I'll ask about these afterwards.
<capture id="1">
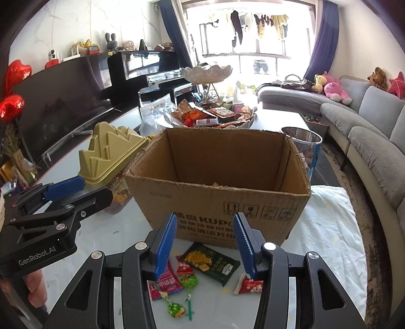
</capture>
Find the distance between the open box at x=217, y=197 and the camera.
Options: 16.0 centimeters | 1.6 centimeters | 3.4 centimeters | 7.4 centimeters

16.0 centimeters

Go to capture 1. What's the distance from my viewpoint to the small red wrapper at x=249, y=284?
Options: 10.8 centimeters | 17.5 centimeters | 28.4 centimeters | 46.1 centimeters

17.5 centimeters

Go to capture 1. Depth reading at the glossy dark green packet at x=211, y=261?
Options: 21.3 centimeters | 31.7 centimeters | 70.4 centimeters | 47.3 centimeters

21.3 centimeters

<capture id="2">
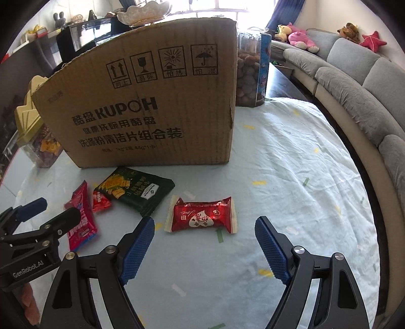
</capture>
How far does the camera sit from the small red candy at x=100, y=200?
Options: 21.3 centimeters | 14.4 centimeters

14.4 centimeters

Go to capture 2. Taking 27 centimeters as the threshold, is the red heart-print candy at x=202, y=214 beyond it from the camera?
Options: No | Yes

No

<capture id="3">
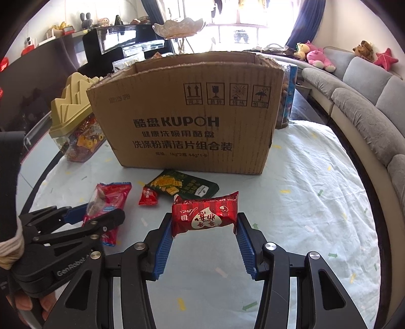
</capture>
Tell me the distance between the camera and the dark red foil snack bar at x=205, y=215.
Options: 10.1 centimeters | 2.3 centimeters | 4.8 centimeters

10.1 centimeters

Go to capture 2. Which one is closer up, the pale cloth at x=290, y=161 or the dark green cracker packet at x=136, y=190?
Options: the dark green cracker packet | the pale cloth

the dark green cracker packet

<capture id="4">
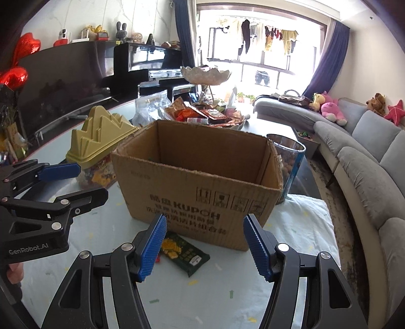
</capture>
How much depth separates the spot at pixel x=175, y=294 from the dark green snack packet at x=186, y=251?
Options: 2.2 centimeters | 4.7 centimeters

4.7 centimeters

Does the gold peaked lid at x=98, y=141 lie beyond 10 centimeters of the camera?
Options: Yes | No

Yes

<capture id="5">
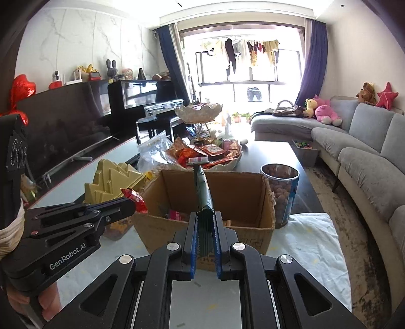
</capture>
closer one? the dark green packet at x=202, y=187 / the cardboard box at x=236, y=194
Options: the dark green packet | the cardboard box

the dark green packet

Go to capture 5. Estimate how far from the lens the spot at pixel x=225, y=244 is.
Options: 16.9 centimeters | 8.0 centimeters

8.0 centimeters

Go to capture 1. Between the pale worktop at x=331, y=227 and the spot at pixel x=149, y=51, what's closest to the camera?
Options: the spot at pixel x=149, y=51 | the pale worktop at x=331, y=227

the pale worktop at x=331, y=227

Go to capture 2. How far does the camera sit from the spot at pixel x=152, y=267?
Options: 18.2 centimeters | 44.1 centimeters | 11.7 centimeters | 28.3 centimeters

11.7 centimeters

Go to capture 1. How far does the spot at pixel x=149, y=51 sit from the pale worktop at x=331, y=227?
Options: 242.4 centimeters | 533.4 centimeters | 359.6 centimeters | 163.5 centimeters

242.4 centimeters

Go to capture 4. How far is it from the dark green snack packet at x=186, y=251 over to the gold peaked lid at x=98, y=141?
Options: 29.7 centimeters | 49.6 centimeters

29.7 centimeters

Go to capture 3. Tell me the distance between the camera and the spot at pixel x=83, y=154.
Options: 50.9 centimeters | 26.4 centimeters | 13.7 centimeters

26.4 centimeters

